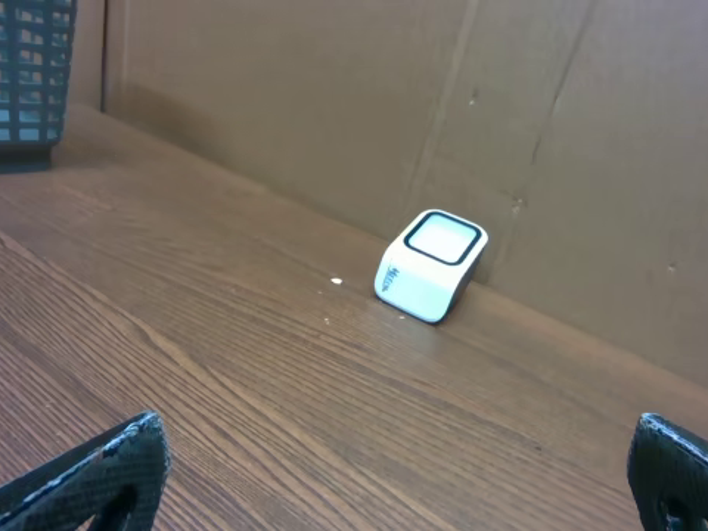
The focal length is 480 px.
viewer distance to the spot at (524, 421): 0.40 meters
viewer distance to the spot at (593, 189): 0.55 meters
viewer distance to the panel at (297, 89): 0.74 meters
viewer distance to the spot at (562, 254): 0.58 meters
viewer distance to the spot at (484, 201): 0.62 meters
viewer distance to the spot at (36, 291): 0.43 meters
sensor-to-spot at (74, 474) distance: 0.07 meters
